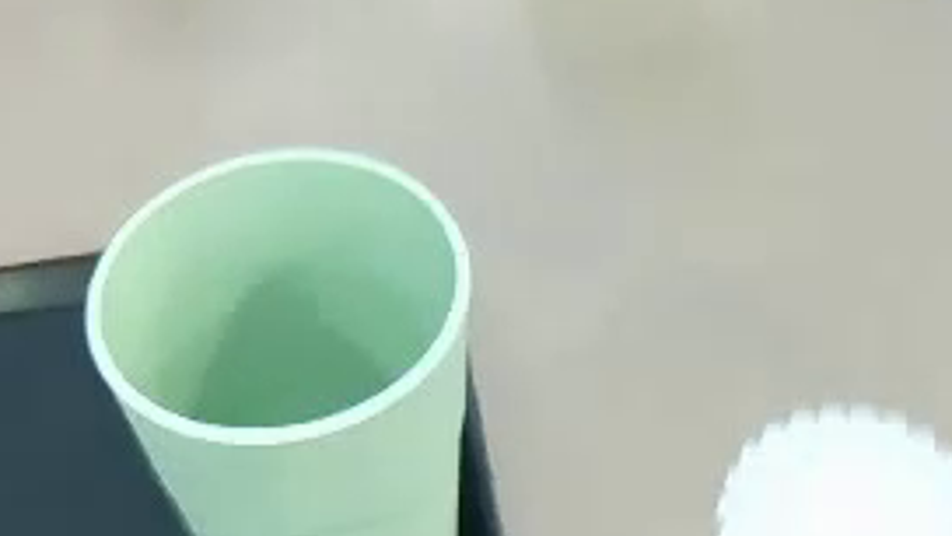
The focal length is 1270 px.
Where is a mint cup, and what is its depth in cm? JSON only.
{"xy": [274, 310], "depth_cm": 33.5}
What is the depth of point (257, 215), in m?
0.310
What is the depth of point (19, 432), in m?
0.437
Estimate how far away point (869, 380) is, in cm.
46.7
